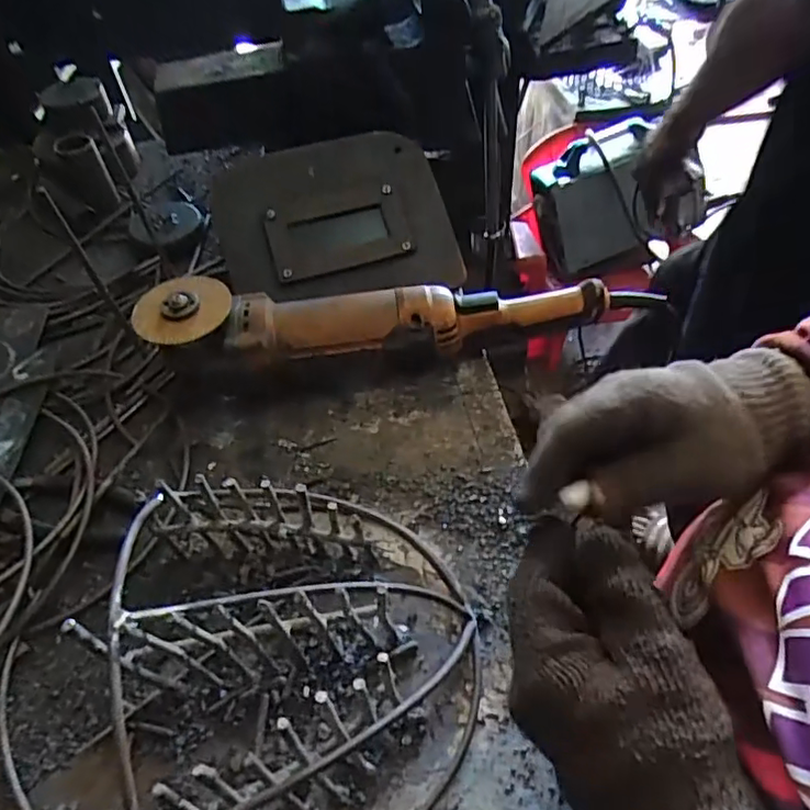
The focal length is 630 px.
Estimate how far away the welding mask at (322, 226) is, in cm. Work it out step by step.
Endpoints: (212, 215), (449, 217)
True size ≈ 24.0 cm
Size in pixels = √((449 − 212)² + (217 − 215)²) = 237 px
Depth = focal length × true size ÷ size in pixels = 630 × 24.0 ÷ 237 = 63.8 cm
